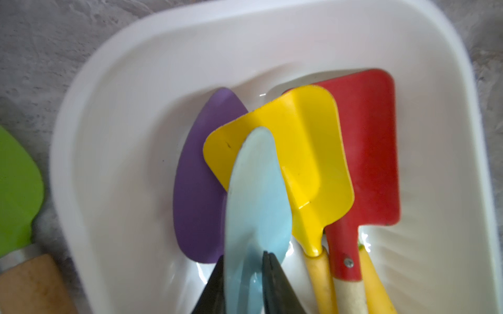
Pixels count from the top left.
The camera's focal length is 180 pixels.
Do I correct left or right to get aligned with the yellow shovel blade at pixel [299, 117]?
Right
What forward advance puts the fingertips level with the yellow shovel blade at pixel [299, 117]? Round it. Say it as you would aloud.
Four centimetres
